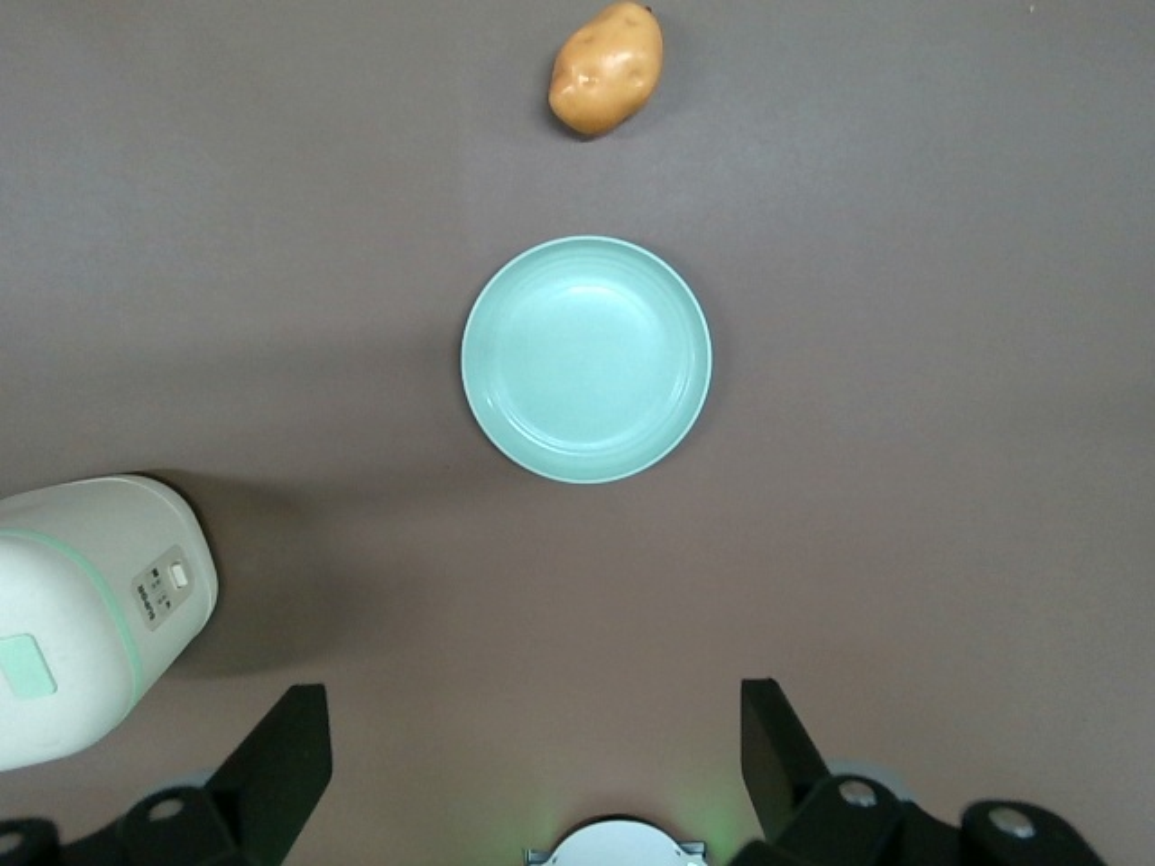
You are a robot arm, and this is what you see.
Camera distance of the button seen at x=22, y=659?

43.1 cm

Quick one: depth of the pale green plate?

55.9 cm

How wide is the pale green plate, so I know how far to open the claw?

19.7 cm

